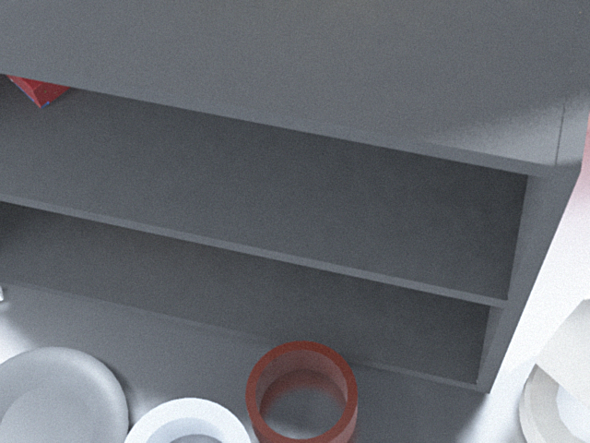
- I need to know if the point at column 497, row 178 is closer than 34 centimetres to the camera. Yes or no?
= No
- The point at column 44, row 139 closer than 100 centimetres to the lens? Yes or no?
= Yes
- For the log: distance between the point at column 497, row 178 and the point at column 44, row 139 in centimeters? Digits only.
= 34.7
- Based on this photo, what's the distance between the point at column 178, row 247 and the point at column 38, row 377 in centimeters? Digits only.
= 17.0
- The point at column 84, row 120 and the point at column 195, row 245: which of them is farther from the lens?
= point at column 195, row 245
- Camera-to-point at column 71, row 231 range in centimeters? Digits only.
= 93.3
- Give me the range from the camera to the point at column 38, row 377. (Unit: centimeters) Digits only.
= 87.0
